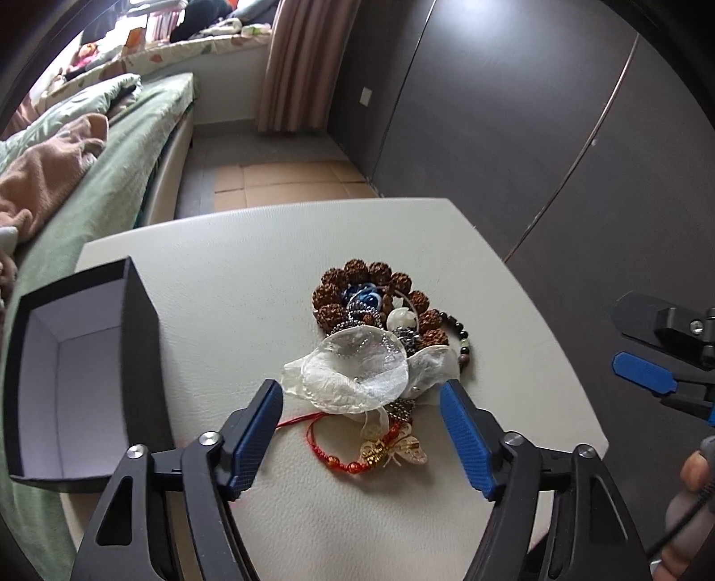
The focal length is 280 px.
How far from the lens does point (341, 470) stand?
0.14 meters

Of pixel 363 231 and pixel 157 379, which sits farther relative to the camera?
pixel 363 231

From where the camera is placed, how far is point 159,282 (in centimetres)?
17.2

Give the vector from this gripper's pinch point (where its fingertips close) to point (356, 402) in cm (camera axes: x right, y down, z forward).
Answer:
(-0.2, 1.1, 0.3)

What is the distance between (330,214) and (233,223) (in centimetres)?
9.6

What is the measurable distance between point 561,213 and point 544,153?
5.82 inches

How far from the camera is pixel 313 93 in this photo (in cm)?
117.3

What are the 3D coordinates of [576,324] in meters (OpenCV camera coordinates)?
(0.493, 0.031, 0.483)

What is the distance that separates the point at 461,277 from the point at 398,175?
0.88 meters

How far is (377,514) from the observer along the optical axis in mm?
124

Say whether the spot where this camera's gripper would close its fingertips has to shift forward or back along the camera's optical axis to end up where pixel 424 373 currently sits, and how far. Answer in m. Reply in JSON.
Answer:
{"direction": "forward", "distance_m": 0.022}

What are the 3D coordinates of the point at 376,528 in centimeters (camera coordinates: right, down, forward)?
(0.9, 12.2, 11.9)

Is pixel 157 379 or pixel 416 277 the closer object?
pixel 157 379

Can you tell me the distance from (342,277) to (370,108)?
123.1 cm

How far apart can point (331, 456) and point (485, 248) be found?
27.0 centimetres

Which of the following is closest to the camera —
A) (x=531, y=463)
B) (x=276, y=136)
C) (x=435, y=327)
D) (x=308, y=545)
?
(x=531, y=463)

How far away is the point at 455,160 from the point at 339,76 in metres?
1.10

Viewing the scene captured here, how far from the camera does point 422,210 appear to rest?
30.4cm

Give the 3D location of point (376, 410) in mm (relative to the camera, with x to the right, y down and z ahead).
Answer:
(9, 53, 139)

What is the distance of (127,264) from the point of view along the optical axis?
10.8cm

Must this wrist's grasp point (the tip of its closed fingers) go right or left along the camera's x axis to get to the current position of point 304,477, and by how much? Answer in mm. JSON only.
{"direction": "left", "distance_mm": 30}

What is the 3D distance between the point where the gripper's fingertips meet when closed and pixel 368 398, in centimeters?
1.0

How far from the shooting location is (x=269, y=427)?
9.2 cm

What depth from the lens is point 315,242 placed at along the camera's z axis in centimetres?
23.4

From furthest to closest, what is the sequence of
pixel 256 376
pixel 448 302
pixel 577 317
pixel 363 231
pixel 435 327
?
pixel 577 317 → pixel 363 231 → pixel 448 302 → pixel 435 327 → pixel 256 376

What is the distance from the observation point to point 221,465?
6.3 centimetres

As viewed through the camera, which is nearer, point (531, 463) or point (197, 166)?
point (531, 463)
